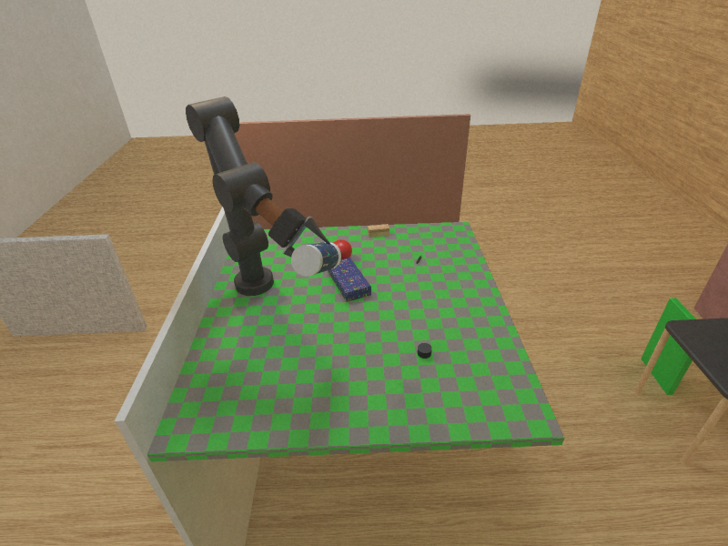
closer one? the bottle @ (315, 258) / the box @ (349, 280)
(A) the bottle
(B) the box
A
closer one? the block @ (378, 230) / the point at (193, 128)
(A) the block @ (378, 230)
(B) the point at (193, 128)
B
closer one? the point at (676, 482) / the point at (239, 248)
(A) the point at (239, 248)
(B) the point at (676, 482)
A
